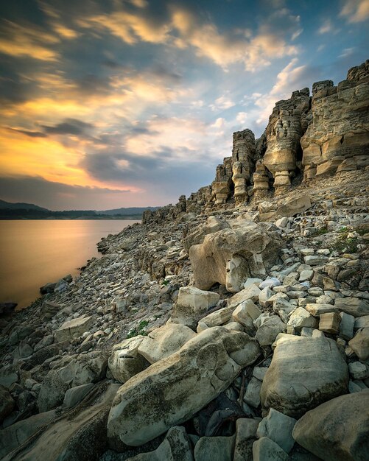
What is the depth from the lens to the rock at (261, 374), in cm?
329.0
